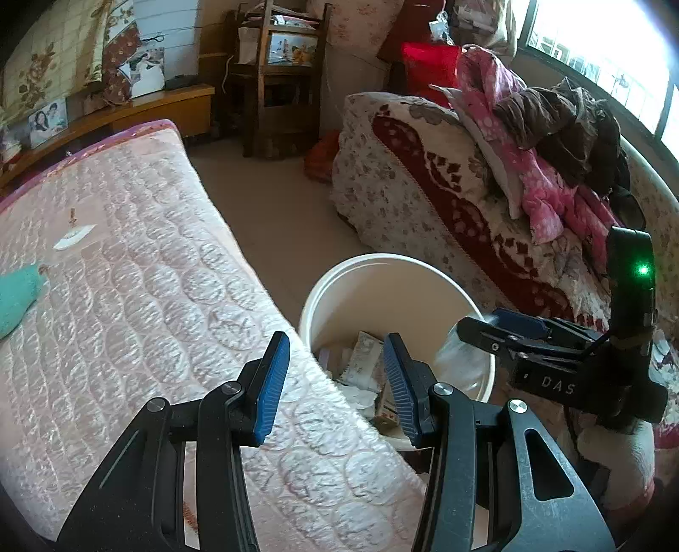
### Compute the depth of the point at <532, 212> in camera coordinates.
About 41.6 cm.

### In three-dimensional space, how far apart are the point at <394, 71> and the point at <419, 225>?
About 108.6 cm.

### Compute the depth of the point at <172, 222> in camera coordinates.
About 23.1 cm.

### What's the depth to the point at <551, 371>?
About 9.6 cm.

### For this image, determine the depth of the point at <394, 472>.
About 12.7 cm.

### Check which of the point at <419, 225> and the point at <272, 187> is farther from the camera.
The point at <272, 187>.

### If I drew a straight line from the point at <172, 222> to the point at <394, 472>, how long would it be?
About 29.4 cm.

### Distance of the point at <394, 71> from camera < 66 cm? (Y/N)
N.

